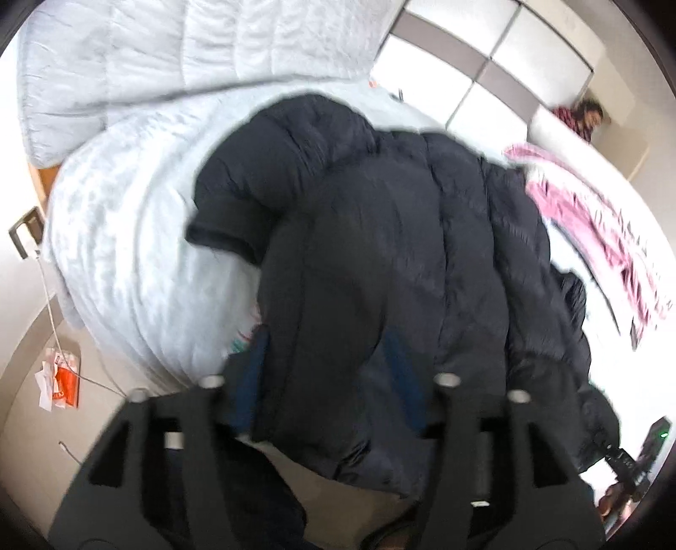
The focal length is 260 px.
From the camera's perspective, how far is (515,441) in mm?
46

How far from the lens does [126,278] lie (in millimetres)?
191

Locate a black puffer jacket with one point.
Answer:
[380, 220]

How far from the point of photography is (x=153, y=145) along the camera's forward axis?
10.17 inches

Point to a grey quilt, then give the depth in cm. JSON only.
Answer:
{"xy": [140, 236], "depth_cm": 21.0}

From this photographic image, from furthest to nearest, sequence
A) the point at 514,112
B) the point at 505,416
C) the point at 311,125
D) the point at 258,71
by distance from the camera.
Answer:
the point at 514,112
the point at 258,71
the point at 311,125
the point at 505,416

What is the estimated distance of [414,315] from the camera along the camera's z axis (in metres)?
0.224

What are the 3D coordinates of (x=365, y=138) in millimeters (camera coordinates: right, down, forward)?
(54, -215, 369)

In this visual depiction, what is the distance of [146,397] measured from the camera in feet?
0.209

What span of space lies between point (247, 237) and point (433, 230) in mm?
212

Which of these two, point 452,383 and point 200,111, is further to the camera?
point 200,111

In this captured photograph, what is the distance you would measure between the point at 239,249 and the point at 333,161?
17.4 cm

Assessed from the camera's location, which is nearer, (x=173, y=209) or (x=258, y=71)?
(x=173, y=209)

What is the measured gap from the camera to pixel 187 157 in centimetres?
28.3

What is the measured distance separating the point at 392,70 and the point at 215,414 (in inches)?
94.76

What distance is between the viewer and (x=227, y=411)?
65mm

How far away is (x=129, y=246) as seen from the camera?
0.201 metres

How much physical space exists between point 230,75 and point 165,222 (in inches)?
15.02

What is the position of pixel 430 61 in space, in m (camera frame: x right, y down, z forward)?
(0.806, -1.728, 1.466)
